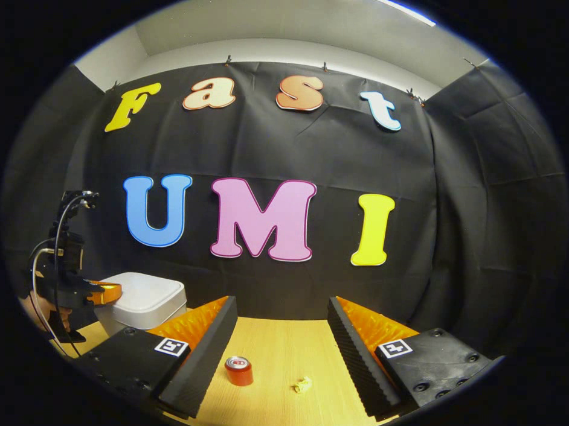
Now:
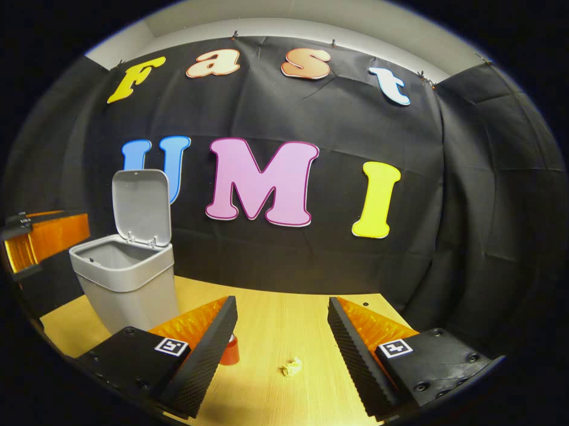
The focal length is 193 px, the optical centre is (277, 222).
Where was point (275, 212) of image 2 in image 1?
[277, 249]
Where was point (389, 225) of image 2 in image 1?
[386, 252]
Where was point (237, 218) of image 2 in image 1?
[242, 255]
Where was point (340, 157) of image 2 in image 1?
[337, 192]
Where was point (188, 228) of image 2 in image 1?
[194, 265]
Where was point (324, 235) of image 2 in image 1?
[324, 267]
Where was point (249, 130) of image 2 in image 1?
[249, 168]
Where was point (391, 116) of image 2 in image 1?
[383, 144]
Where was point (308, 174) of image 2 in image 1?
[307, 211]
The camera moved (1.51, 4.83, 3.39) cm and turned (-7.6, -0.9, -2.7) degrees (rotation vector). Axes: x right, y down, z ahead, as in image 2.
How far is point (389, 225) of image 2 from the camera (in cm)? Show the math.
In image 1: (386, 252)
Lens distortion: too large to triangulate
Estimated depth: about 59.9 cm
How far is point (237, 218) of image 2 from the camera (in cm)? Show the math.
In image 1: (242, 255)
Lens distortion: small
Without the rotation = (242, 255) rotated by (7.6, 0.9, 2.7) degrees = (245, 227)
Parallax in y = 227 - 218 = 9 px, too small to triangulate
Estimated depth: about 58.3 cm
